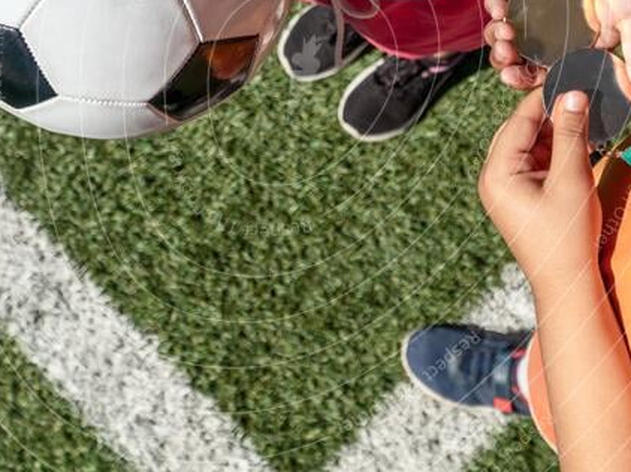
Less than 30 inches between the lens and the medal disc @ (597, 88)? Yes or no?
no
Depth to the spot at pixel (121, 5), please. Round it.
About 83 centimetres.
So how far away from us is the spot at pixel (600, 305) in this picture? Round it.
It's 85 centimetres away.
